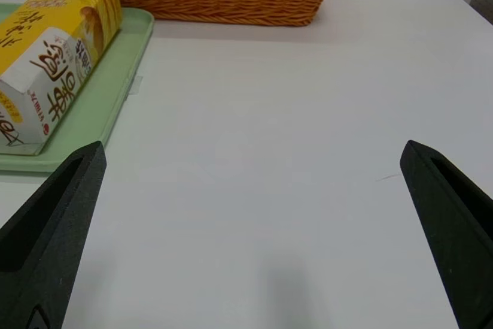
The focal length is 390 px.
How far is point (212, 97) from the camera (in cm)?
33.6
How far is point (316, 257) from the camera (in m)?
0.219
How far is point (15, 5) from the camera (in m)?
0.450
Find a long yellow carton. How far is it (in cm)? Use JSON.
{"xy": [30, 57], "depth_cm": 25.5}
